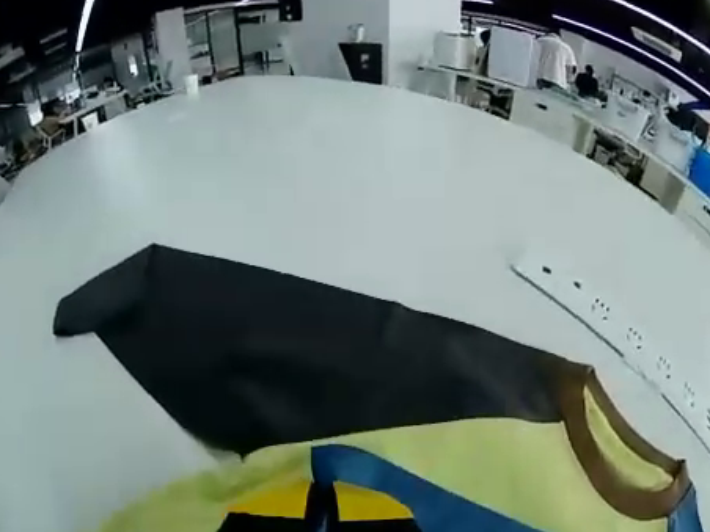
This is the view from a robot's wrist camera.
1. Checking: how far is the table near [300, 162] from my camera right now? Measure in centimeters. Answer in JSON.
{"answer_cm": 41.4}
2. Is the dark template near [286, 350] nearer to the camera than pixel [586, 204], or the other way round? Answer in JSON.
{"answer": "dark template near [286, 350]"}
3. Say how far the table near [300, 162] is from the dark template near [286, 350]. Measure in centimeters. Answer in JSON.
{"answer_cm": 29.4}
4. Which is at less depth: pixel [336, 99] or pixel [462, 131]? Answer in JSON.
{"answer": "pixel [462, 131]"}
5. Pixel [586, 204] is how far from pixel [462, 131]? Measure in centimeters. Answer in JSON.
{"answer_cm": 27.4}
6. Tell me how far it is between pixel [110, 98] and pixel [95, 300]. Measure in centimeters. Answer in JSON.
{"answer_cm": 523.9}
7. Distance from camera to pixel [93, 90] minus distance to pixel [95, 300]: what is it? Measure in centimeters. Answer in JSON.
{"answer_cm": 315.4}
